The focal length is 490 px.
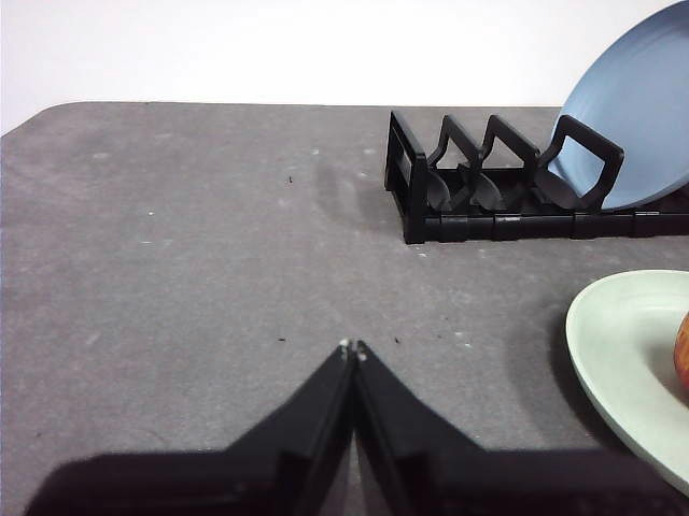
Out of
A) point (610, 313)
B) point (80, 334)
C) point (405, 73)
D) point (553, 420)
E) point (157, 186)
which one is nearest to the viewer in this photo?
point (553, 420)

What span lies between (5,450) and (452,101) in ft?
2.337

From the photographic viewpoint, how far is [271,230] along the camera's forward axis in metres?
0.418

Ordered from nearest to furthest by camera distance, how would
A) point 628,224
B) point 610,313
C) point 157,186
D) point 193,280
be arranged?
1. point 610,313
2. point 193,280
3. point 628,224
4. point 157,186

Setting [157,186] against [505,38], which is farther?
[505,38]

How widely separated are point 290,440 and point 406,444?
19mm

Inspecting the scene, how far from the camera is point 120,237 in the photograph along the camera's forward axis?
1.308 ft

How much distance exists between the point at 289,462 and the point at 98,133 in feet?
2.118

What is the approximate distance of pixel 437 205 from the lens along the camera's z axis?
42.8 centimetres

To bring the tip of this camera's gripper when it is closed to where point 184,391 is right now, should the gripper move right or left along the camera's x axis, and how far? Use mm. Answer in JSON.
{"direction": "left", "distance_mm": 92}

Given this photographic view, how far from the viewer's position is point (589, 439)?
0.253 metres

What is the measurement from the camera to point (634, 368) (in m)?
0.296

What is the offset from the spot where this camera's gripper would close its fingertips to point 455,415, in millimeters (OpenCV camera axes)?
(55, 57, 130)

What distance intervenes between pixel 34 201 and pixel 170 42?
1.166 ft

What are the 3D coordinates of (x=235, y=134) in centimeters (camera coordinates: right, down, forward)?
(-14.9, -15.7, 61.9)

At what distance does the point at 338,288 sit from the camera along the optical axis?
0.353m

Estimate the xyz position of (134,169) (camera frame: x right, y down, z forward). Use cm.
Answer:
(-22.9, -9.4, 51.5)

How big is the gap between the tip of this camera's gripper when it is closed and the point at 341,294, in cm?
21.4

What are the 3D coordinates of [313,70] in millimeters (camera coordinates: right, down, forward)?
(-58, -281, 728)

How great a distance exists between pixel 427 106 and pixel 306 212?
397mm

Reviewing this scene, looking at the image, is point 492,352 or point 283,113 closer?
point 492,352

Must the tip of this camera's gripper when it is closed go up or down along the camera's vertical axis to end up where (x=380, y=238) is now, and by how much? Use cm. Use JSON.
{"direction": "up", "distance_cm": 4.5}

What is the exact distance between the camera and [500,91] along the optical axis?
76.6 centimetres

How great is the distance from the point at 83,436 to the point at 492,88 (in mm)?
720

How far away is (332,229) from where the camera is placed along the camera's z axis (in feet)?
1.393

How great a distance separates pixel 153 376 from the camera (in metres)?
0.275

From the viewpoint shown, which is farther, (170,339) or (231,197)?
(231,197)
